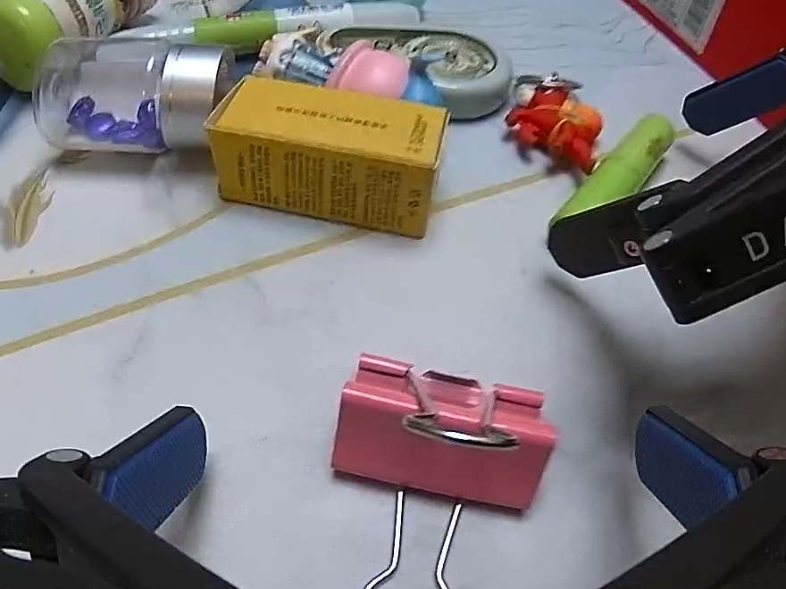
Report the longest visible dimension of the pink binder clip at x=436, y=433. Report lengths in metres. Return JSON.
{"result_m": 0.049}
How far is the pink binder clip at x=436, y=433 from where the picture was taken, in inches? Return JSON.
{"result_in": 5.7}
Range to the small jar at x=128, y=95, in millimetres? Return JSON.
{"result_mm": 204}
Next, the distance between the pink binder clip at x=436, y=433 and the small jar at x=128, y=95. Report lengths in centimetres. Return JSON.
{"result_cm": 14.9}
